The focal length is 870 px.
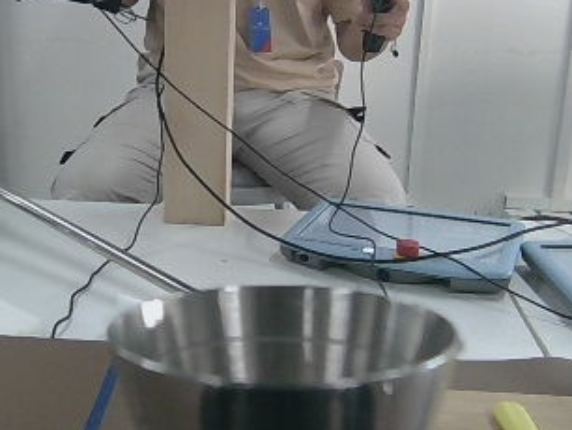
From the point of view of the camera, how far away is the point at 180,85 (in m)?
1.236

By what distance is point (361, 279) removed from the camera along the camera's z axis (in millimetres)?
1112

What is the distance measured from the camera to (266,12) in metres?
1.668

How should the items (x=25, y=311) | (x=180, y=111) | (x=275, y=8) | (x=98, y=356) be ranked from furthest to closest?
(x=275, y=8)
(x=180, y=111)
(x=25, y=311)
(x=98, y=356)

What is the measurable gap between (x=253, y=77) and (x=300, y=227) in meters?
0.563

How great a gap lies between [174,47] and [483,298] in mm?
538

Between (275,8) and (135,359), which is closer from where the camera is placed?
(135,359)

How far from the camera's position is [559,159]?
2.630m

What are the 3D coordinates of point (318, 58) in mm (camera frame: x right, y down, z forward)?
(65, -312, 1738)

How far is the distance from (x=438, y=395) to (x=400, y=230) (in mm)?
966

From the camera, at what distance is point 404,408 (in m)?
0.235

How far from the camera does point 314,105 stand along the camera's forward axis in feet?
5.401

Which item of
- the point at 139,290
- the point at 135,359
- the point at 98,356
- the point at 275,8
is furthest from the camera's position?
the point at 275,8

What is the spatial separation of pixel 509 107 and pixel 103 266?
1764 mm

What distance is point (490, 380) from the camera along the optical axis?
65.5cm

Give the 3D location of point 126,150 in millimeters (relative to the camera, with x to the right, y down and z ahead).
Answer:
(-275, -111, 1476)

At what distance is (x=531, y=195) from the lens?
8.759 feet

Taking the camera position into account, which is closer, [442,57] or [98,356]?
[98,356]

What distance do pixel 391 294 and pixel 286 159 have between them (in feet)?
1.858

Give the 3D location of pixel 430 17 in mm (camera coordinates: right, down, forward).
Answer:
(413, -566, 2511)

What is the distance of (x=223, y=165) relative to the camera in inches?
49.83

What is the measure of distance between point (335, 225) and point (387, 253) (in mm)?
123
